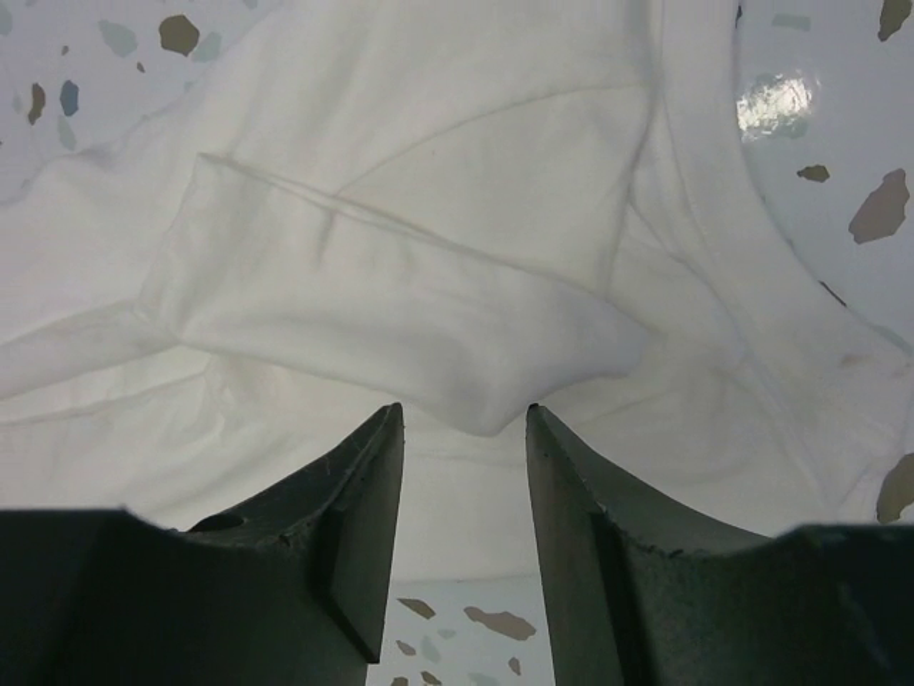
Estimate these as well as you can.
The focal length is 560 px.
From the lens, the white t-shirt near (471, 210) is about 20.9 centimeters away.
